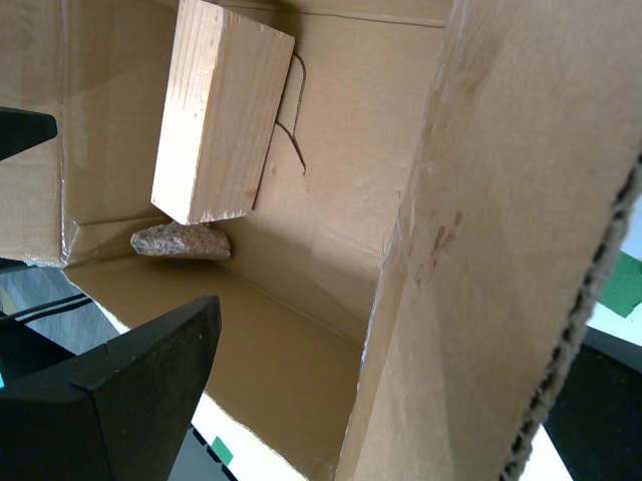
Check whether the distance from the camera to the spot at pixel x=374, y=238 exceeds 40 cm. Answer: no
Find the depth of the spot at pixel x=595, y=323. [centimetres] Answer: 18.7 cm
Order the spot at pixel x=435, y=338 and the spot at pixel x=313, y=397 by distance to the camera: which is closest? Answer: the spot at pixel x=435, y=338
